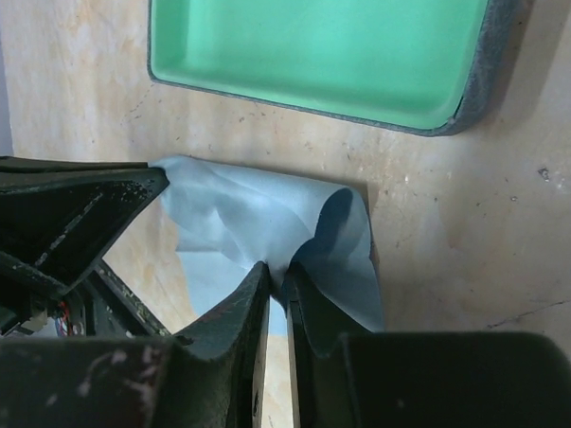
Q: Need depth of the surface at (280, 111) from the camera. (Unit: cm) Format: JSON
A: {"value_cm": 14.8}
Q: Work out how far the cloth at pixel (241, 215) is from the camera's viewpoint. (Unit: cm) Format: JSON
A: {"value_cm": 17.2}
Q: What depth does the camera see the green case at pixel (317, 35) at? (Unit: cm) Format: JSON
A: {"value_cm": 12.8}
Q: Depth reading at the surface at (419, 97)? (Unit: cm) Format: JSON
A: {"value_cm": 10.4}
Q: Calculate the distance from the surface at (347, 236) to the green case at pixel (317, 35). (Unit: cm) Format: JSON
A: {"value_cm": 7.0}
